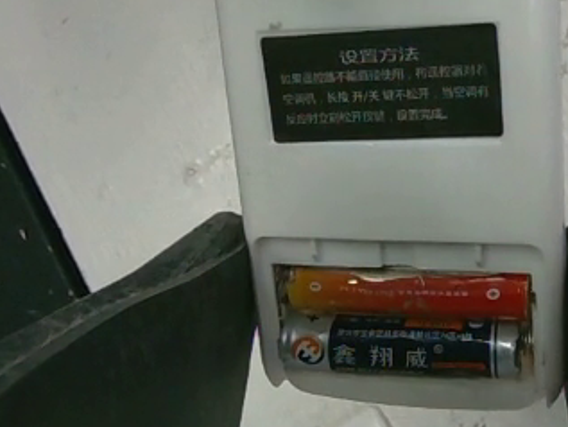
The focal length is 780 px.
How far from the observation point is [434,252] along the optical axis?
0.410 ft

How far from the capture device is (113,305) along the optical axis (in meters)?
0.102

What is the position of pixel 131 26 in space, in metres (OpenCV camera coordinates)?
(-0.061, -0.077, 0.328)

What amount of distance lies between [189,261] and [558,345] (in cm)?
6.0

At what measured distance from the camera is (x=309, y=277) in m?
0.133

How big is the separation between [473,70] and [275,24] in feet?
0.103

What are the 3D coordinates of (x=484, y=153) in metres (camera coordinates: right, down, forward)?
(0.030, -0.009, 0.114)

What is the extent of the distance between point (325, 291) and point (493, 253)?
0.029m

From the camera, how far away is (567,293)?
4.87 inches

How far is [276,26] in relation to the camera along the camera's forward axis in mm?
120

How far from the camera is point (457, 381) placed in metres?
0.129

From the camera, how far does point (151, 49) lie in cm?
32.5

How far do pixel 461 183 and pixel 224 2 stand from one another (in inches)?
1.82

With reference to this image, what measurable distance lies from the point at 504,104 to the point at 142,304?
5.7cm

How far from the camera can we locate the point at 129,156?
0.325 meters

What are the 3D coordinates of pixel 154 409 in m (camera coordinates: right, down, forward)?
(-0.014, 0.022, 0.093)

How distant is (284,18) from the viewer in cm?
11.9

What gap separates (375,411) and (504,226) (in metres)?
0.184
